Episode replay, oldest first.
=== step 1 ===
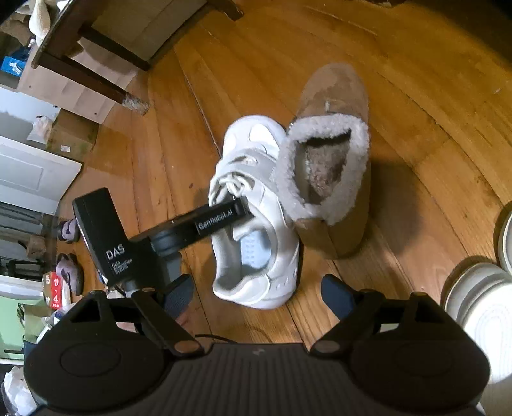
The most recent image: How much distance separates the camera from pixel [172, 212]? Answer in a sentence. As far as I can tell, pixel [172, 212] is 432 mm from the camera.
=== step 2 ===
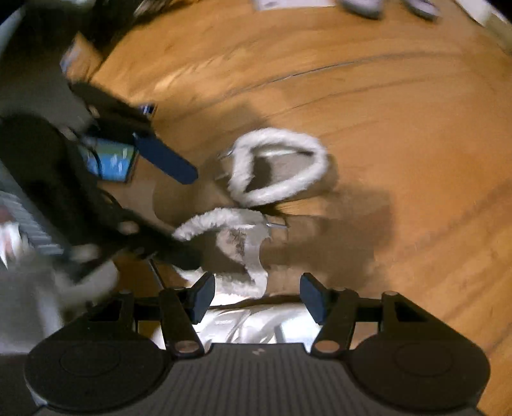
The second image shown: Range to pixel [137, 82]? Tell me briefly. Pixel [137, 82] sits 441 mm from the camera.
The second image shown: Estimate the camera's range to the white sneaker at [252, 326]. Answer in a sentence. The camera is separated from the white sneaker at [252, 326] by 332 mm.
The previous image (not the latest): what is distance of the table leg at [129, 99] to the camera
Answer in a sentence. From where the picture was taken, the table leg at [129, 99] is about 564 mm away.
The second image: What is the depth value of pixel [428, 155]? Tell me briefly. The distance from the camera to pixel [428, 155] is 343 mm.
